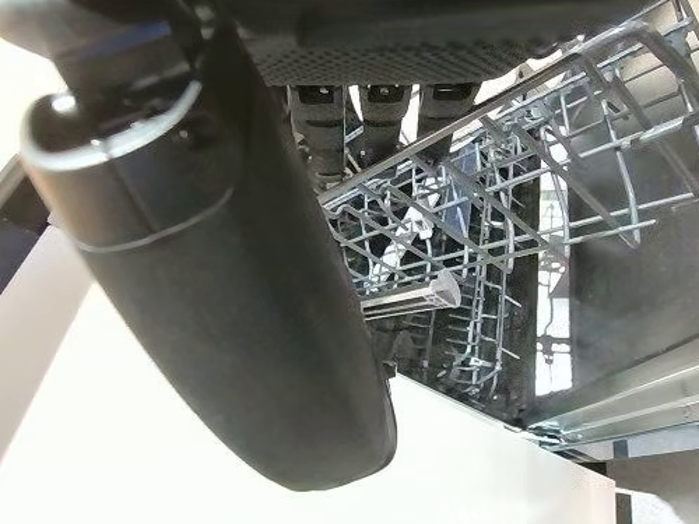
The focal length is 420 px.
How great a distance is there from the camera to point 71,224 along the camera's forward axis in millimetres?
58

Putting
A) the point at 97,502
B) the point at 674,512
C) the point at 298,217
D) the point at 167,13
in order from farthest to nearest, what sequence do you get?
the point at 674,512 > the point at 97,502 > the point at 298,217 > the point at 167,13

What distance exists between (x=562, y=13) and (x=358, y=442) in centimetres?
11.0

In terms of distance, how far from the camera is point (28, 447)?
217mm

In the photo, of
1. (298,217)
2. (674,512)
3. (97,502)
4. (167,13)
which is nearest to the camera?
(167,13)

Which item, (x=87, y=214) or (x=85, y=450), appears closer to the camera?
(x=87, y=214)

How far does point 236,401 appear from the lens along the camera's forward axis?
0.097m

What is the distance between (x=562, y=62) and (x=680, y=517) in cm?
87.6

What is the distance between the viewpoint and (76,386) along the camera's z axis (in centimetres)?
23.7

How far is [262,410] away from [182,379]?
0.066ft

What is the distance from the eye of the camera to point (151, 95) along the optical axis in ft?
0.170

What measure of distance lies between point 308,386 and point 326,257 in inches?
1.31

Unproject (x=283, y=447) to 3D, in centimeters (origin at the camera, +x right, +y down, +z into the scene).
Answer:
(-1.8, 4.9, 11.2)

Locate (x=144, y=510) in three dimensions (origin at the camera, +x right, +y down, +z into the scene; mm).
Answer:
(-121, 147, 251)

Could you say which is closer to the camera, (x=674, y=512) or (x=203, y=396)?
(x=203, y=396)

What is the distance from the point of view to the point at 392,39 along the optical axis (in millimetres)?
60

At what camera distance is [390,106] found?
0.148 metres

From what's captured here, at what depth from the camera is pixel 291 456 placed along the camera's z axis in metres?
0.115

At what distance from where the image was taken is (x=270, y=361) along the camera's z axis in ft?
0.298

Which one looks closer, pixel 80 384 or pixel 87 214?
pixel 87 214

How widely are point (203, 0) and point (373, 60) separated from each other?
0.087 feet

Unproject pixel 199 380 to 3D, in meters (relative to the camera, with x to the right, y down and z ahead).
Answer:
(-0.033, 0.026, 0.092)
